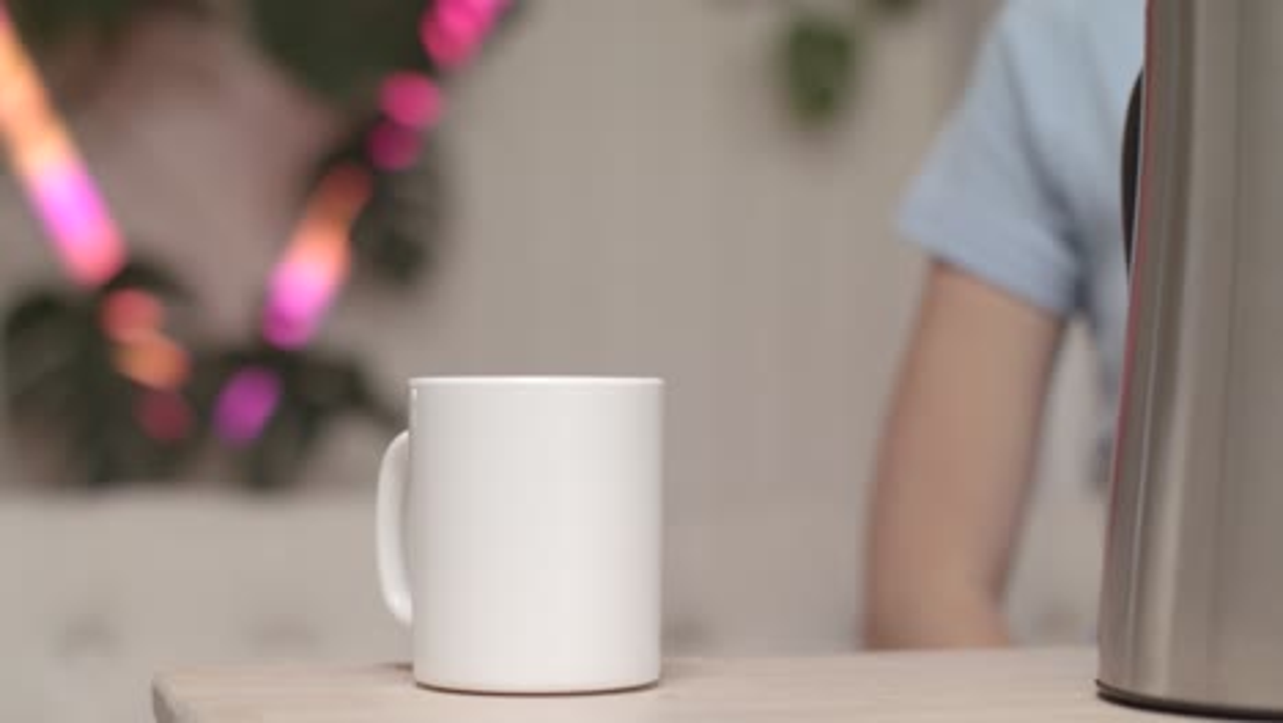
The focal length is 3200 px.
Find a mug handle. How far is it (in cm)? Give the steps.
Location: (393, 529)
Endpoints: (393, 442), (401, 623)
Span in the image = sqrt((401 - 393)^2 + (623 - 442)^2) = 181 px
Real span: about 6.0 cm
Depth = focal length * real span / span in the image = 3200 * 6.0 / 181 = 106.1 cm
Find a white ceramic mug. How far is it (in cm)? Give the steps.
Location: (527, 532)
Endpoints: (524, 379), (530, 691)
Span in the image = sqrt((530 - 524)^2 + (691 - 379)^2) = 312 px
Real span: about 9.7 cm
Depth = focal length * real span / span in the image = 3200 * 9.7 / 312 = 99.5 cm
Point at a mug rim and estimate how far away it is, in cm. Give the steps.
Location: (533, 382)
Endpoints: (409, 379), (662, 382)
Span in the image = sqrt((662 - 409)^2 + (382 - 379)^2) = 253 px
Real span: about 7.9 cm
Depth = focal length * real span / span in the image = 3200 * 7.9 / 253 = 99.9 cm
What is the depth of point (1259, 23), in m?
0.95
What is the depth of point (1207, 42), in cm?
95.6
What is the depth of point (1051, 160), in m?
1.57
